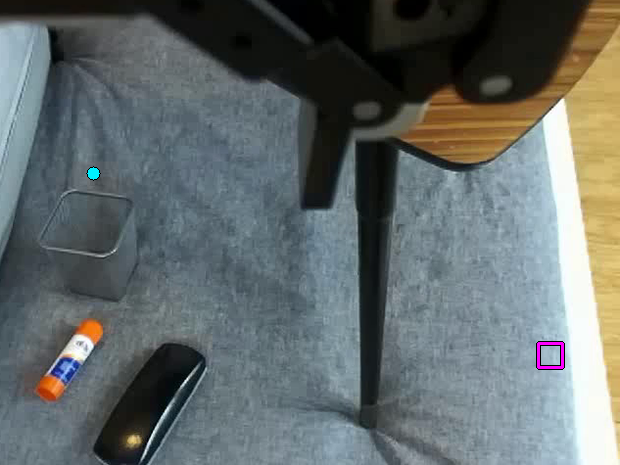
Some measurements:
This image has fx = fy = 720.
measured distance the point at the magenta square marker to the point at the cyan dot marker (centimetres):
61
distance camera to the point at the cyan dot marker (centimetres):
94
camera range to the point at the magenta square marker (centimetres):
83
